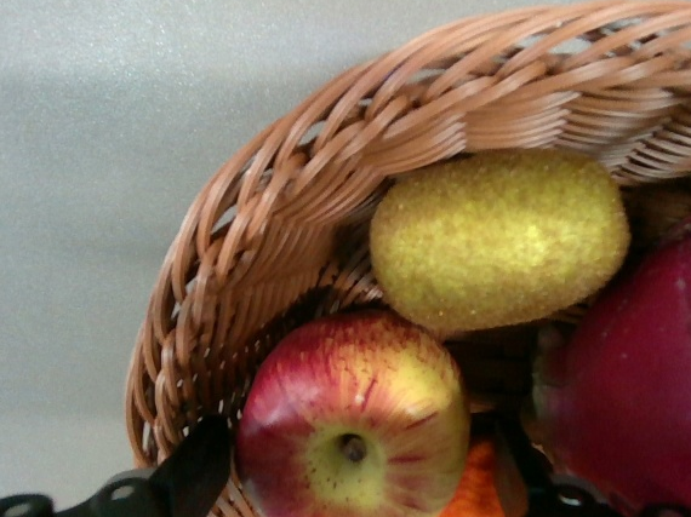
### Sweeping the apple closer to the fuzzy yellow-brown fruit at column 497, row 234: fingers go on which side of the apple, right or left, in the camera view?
Left

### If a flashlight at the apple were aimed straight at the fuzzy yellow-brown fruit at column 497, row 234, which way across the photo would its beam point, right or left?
Right

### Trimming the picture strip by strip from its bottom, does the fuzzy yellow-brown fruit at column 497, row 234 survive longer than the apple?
Yes

